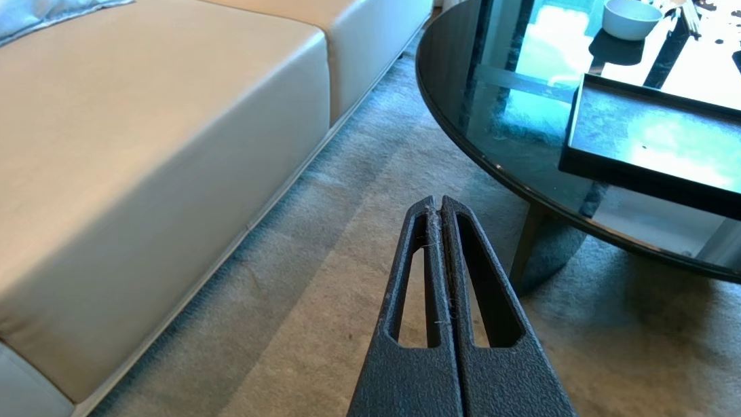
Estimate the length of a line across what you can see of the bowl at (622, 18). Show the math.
True size: about 10.3 cm
Edges: (603, 15), (655, 24)
Size in pixels = sqrt((655 - 603)^2 + (24 - 15)^2) = 53 px
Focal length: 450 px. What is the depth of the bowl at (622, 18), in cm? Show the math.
Distance from the camera = focal length * true size / size in pixels = 450 * 10.3 / 53 = 87.5 cm
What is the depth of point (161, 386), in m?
0.819
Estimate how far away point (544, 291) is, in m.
1.015
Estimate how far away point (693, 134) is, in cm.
68.0
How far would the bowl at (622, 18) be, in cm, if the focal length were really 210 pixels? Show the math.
Distance from the camera = focal length * true size / size in pixels = 210 * 10.3 / 53 = 40.8 cm
